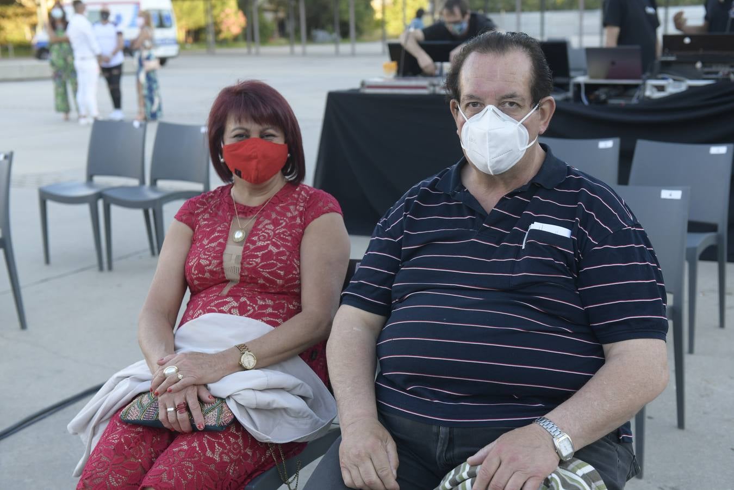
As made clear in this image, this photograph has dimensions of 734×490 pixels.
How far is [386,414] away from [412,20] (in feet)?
26.6

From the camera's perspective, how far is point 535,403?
69.7 inches

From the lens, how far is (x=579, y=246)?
1796 mm

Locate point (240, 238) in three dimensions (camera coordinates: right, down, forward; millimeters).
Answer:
(-384, -21, 2330)

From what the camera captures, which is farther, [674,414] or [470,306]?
[674,414]

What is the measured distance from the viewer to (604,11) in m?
6.33

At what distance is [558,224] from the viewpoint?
1.82 m

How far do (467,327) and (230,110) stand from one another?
1057 mm

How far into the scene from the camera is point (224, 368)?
2051 millimetres

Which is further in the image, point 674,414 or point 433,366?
point 674,414

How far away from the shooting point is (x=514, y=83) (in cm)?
188

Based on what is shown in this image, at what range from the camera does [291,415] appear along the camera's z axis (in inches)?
79.7

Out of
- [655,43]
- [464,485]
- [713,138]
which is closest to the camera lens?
[464,485]

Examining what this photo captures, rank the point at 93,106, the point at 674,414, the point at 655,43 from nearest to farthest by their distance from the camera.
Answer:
the point at 674,414, the point at 655,43, the point at 93,106

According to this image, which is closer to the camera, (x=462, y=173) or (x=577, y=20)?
(x=462, y=173)

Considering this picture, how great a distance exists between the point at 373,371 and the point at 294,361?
13.6 inches

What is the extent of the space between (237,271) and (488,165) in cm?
84

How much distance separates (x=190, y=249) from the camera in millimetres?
2389

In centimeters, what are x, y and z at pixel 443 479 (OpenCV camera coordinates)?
(17, 52, 169)

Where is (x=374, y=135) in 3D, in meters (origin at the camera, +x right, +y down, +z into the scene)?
(0.05, -0.79, 5.54)

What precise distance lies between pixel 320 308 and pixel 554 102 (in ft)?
2.85

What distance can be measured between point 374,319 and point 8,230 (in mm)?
2672

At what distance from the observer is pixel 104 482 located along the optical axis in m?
1.87
